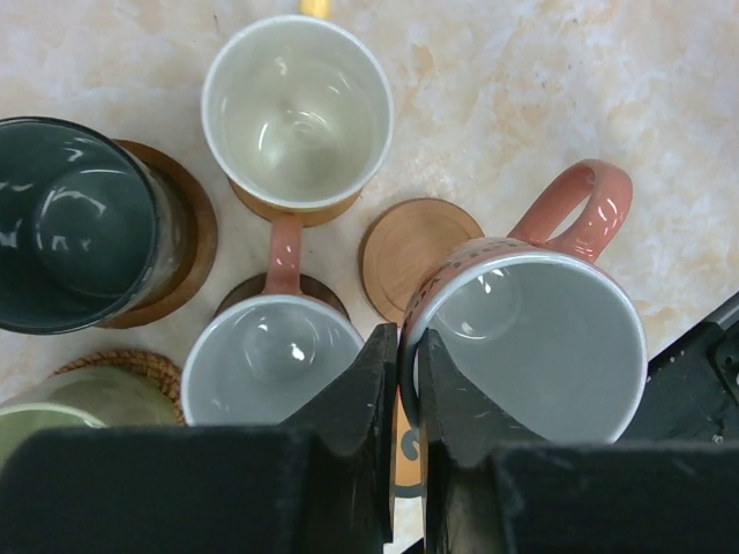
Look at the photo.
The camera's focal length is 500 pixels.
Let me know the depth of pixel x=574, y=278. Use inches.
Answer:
It's roughly 5.6 inches from the lens.
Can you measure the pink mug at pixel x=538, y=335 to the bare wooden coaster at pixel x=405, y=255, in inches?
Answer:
6.4 inches or so.
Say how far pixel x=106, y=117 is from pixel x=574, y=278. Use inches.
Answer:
The distance is about 11.2 inches.
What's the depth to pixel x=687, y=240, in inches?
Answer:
14.5 inches or so.
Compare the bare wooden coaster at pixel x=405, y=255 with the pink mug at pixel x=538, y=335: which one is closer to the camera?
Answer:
The pink mug.
